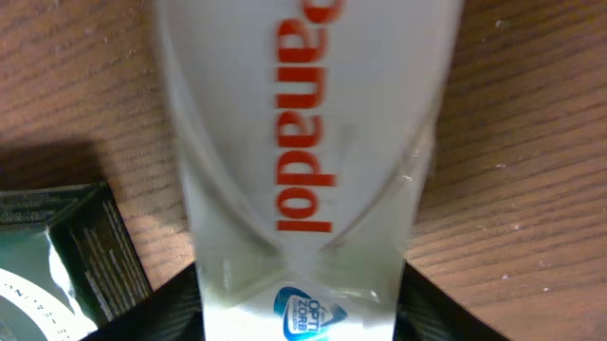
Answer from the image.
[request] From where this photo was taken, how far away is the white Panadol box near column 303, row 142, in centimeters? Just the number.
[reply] 6.8
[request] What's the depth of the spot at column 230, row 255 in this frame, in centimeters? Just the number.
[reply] 7.5
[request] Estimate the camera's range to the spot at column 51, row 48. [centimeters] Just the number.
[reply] 7.5
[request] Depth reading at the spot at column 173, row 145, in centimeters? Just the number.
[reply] 8.6
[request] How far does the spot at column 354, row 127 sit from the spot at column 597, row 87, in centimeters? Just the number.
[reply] 6.9
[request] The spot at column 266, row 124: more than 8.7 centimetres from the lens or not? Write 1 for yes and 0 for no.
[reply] 0
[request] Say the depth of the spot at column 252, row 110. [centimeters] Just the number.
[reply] 6.7
